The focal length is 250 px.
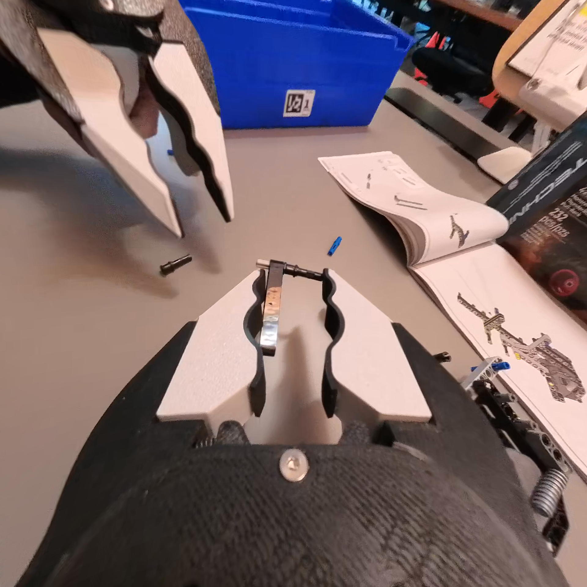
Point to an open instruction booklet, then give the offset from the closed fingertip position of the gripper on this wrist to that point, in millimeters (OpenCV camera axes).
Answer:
[444,228], offset (138, -45, 72)

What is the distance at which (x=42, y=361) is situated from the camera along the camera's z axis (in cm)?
14.4

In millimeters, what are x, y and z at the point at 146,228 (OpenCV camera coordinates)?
(-125, -55, 209)

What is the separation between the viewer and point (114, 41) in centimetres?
13.7

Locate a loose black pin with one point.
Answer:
[175,264]

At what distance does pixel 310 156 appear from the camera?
31.7 centimetres

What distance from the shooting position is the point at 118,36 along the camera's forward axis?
0.445 feet

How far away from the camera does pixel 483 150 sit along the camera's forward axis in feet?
1.395

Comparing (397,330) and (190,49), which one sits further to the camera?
(190,49)

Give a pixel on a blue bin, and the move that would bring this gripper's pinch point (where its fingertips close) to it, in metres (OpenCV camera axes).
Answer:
(286,63), offset (-0.008, -0.242, 0.123)

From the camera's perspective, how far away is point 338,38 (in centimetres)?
27.2

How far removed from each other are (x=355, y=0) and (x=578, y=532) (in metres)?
7.164

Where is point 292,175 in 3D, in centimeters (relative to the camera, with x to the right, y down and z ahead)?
(-0.1, -13.8, 28.8)

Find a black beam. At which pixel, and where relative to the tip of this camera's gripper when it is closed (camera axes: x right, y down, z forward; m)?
(270, 312), offset (-0.012, 0.024, -0.026)

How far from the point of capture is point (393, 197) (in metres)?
0.285

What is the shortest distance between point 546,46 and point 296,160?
30.9cm

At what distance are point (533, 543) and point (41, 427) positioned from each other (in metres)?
0.195

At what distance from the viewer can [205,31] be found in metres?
0.228

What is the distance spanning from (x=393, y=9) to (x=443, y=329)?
2317 millimetres

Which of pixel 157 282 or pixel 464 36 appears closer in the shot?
pixel 157 282

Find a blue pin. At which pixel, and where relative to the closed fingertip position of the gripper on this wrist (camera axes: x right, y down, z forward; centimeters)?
(334, 246), offset (3.9, -3.0, 8.1)

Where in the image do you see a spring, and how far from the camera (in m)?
(548, 495), 0.120 m

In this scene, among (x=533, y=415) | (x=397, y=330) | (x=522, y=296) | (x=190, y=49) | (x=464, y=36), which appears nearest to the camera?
(x=397, y=330)
